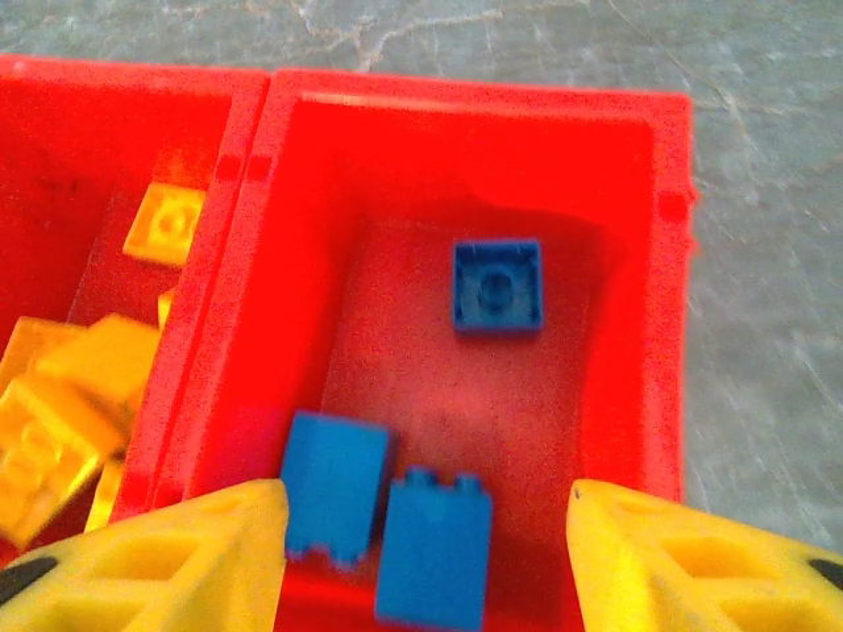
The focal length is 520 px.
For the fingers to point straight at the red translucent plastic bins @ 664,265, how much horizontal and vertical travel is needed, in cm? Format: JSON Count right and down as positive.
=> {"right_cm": 5.8, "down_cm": -2.8}
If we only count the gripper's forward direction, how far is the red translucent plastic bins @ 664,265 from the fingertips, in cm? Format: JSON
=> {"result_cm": 4.9}
